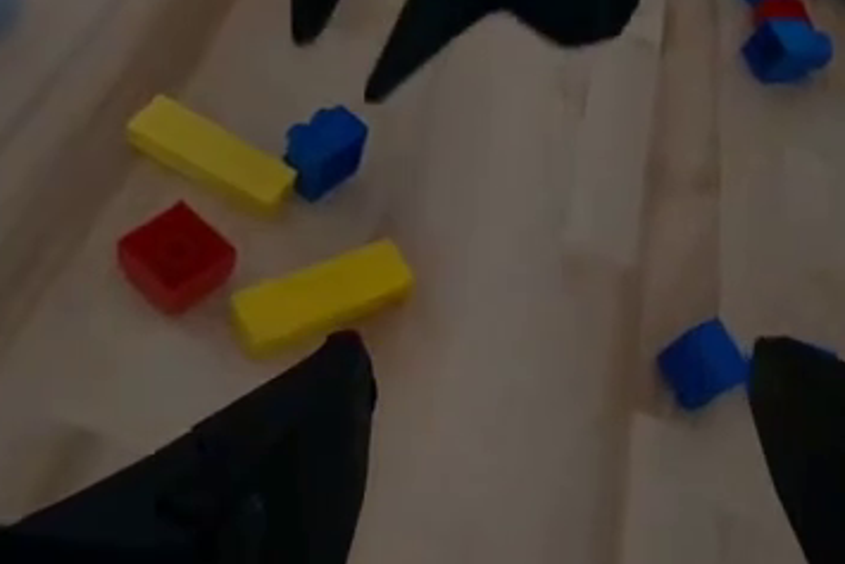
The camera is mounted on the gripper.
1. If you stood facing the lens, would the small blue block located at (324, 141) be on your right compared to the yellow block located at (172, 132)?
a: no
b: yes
a
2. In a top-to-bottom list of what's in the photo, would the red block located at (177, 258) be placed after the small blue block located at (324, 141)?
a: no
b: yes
b
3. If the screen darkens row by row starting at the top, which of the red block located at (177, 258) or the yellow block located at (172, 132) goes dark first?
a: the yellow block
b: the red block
a
